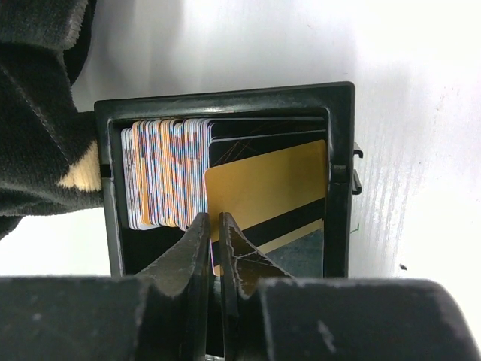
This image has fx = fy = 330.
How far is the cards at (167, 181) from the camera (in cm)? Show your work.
Physical size ≈ 5.3 cm
Opposite edges: (167, 119), (167, 226)
Size in pixels = 226 - 119 = 107 px
Depth = focal length × physical size / size in pixels = 330 × 5.3 / 107 = 16.3 cm
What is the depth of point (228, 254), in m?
0.093
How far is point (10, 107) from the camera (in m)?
0.143
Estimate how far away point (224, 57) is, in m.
0.215
